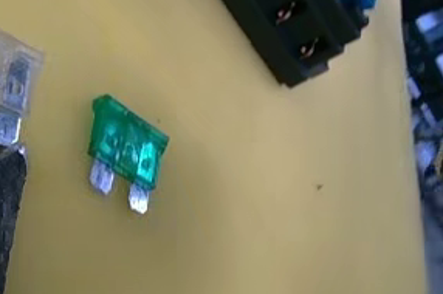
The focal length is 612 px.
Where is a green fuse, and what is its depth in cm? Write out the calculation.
Location: (126, 149)
Edges: (109, 194), (133, 112)
Apparent size = √((133 − 109)² + (194 − 112)²) = 85 px
Actual size ≈ 1.8 cm
Depth = focal length × actual size ÷ apparent size = 612 × 1.8 ÷ 85 = 13.0 cm
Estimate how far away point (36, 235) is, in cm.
9.9
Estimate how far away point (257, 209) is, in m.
0.162
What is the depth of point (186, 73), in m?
0.161
